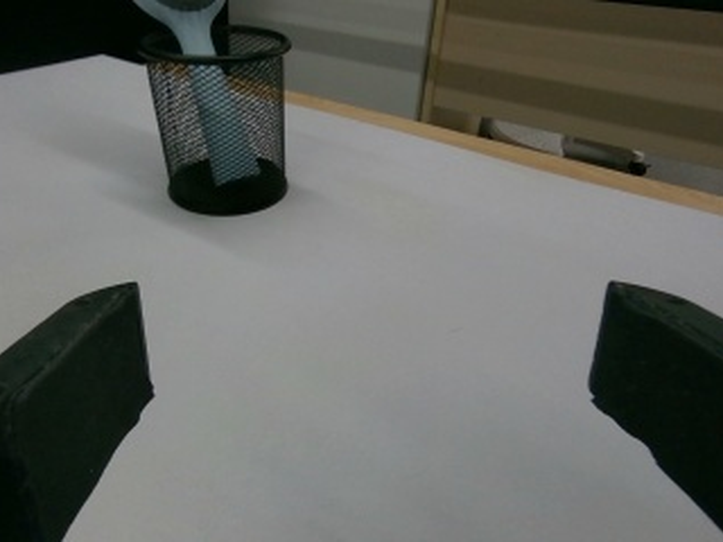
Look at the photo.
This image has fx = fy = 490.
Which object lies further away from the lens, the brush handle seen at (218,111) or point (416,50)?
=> point (416,50)
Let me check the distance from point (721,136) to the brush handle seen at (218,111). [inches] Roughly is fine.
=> about 53 inches
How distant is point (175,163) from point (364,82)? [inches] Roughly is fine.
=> about 54 inches
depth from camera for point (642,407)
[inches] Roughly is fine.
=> about 3 inches
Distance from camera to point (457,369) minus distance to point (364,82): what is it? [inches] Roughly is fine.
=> about -53 inches
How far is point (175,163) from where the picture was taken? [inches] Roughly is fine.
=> about 12 inches
